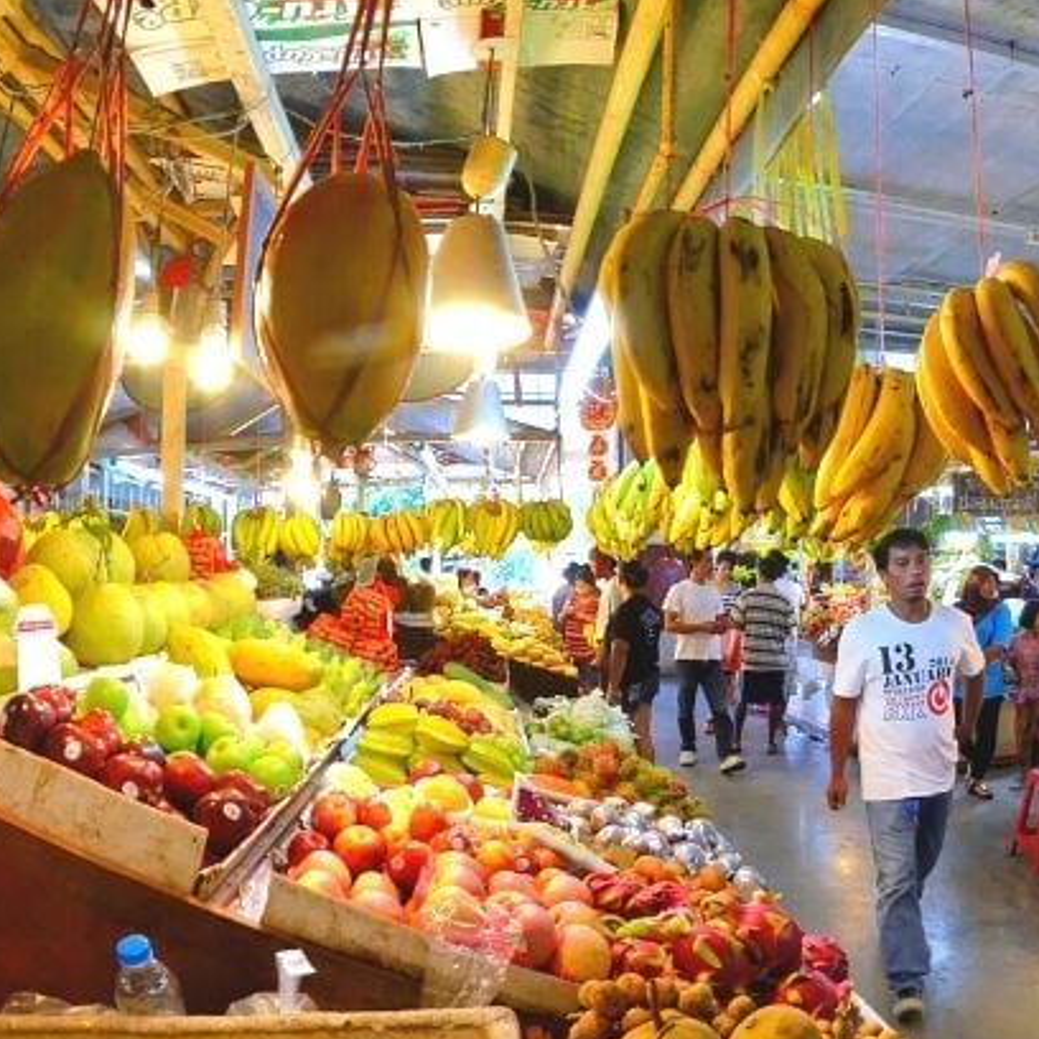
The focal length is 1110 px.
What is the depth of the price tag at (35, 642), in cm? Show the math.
Edge pixels: (36, 603), (41, 685)
True size ≈ 20.4 cm
Size in pixels = √((41 − 36)² + (685 − 603)²) = 82 px
Distance = focal length × true size / size in pixels = 1110 × 20.4 / 82 = 276.1 cm
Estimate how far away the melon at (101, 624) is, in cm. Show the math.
Edge pixels: (105, 582), (104, 665)
True size ≈ 25.0 cm
Size in pixels = √((105 − 104)² + (665 − 582)²) = 83 px
Distance = focal length × true size / size in pixels = 1110 × 25.0 / 83 = 334.3 cm
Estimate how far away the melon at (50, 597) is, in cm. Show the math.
Edge pixels: (13, 576), (72, 623)
True size ≈ 21.8 cm
Size in pixels = √((72 − 13)² + (623 − 576)²) = 75 px
Distance = focal length × true size / size in pixels = 1110 × 21.8 / 75 = 322.6 cm
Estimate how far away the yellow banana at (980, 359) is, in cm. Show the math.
Edge pixels: (952, 288), (1009, 430)
True size ≈ 23.6 cm
Size in pixels = √((1009 − 952)² + (430 − 288)²) = 153 px
Distance = focal length × true size / size in pixels = 1110 × 23.6 / 153 = 171.2 cm
